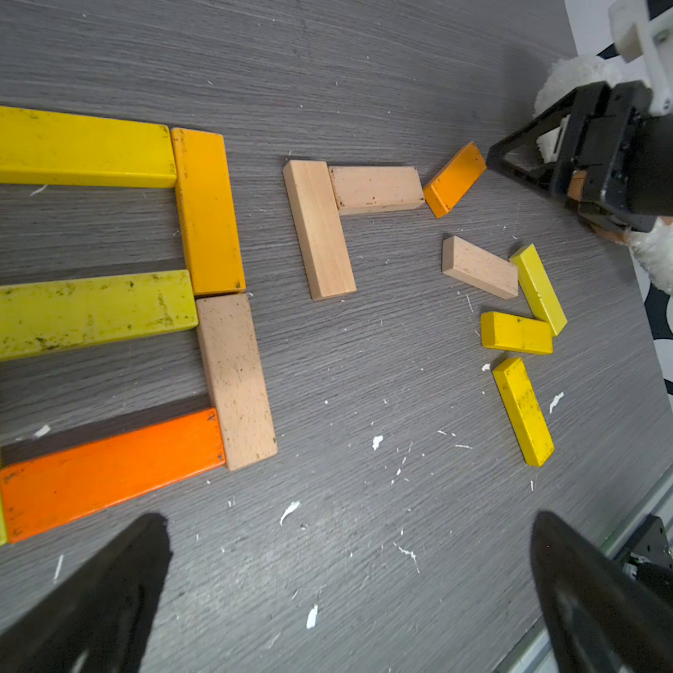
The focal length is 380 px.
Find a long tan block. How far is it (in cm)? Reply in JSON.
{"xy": [230, 358], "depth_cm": 21.0}
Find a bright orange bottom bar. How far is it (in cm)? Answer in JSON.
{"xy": [55, 489], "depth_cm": 16.3}
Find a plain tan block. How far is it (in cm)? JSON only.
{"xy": [313, 202], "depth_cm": 25.5}
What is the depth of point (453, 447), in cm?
31.0
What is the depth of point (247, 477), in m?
0.220
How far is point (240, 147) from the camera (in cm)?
25.1
